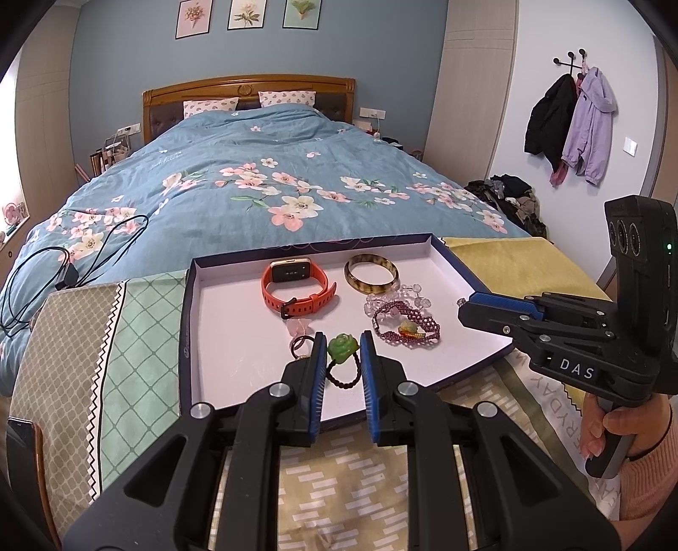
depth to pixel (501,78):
127.3 centimetres.
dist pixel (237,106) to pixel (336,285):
200.3 centimetres.
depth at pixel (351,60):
168.7 centimetres.
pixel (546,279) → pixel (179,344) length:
50.0 centimetres.
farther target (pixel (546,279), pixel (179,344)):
Pixel (546,279).
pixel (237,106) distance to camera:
157.8 centimetres.
